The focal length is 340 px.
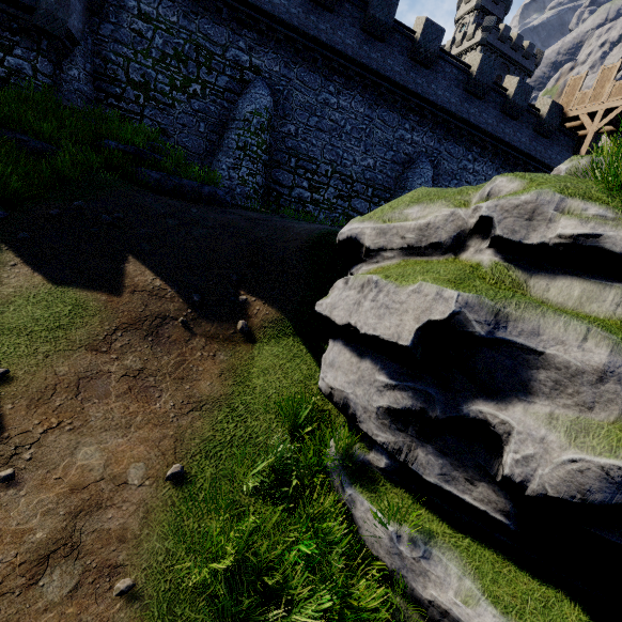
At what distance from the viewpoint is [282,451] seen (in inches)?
232

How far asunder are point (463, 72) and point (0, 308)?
24086 mm

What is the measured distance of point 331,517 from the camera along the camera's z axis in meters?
5.15

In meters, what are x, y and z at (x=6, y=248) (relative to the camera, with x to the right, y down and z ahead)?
(-6.61, -1.35, 7.49)

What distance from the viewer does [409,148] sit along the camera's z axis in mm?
20855

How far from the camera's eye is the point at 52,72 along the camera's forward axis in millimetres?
13784

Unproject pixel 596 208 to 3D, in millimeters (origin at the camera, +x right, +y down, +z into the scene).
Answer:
(3265, -1160, 3928)

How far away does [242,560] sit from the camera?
14.8 ft

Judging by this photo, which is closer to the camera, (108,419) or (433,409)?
(433,409)

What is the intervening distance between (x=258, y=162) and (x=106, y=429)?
597 inches

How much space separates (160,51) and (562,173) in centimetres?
1796

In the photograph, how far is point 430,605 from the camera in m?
4.36

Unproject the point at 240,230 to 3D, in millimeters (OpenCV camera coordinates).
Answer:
(-2309, -2646, 11362)

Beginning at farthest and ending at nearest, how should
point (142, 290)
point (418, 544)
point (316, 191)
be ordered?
point (316, 191) > point (142, 290) > point (418, 544)

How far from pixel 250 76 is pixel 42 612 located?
20.3 m

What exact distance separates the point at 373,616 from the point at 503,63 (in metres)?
68.4

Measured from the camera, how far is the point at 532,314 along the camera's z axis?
3.71 meters

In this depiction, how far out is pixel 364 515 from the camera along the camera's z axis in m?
5.03

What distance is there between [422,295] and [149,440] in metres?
4.76

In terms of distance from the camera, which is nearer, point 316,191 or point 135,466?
point 135,466

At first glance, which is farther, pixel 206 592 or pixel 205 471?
pixel 205 471

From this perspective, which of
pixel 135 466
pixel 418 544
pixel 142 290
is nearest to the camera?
pixel 418 544

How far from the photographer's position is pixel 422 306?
4.17 m
